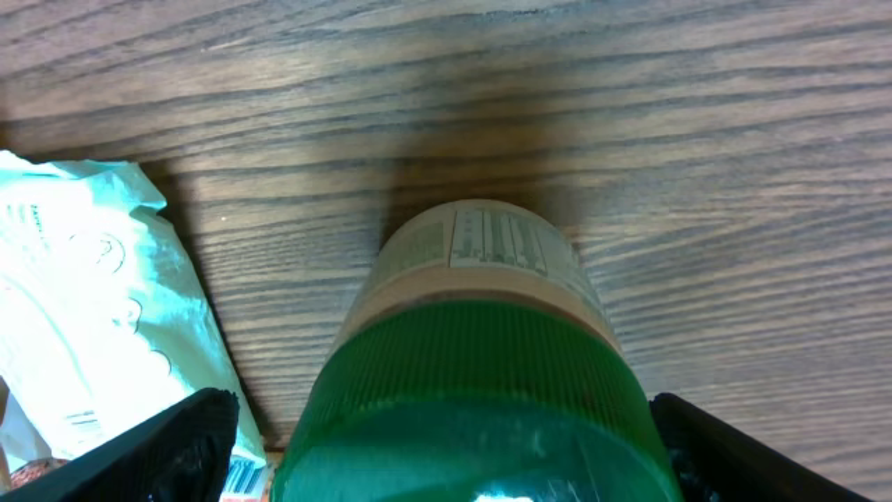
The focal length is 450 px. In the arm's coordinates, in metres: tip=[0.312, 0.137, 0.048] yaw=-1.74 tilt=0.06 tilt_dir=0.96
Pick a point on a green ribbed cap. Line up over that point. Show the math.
Green ribbed cap: at (475, 405)
Going straight down, the gripper lands at: (451, 288)
Gap right in the picture ≈ 0.006 m
Gap up in the picture ≈ 0.027 m (measured in the arm's xy plane; from this camera angle, the point appears below the landing spot)
Picture right, in the arm's axes = (cos(yaw), sin(yaw)) = (cos(-1.74), sin(-1.74)) = (-0.168, -0.986)
Picture up, in the arm's axes = (-sin(yaw), cos(yaw)) = (0.986, -0.168)
Move = gap right × picture right + gap up × picture up = 0.006 × (-0.168, -0.986) + 0.027 × (0.986, -0.168) = (0.026, -0.010) m
New position = tip + move = (0.312, 0.137) + (0.026, -0.010) = (0.338, 0.127) m
Distance to move = √(0.026² + (-0.010)²) = 0.028 m
Lined up already (within 0.02 m)? 0.028 ≥ 0.02, so no
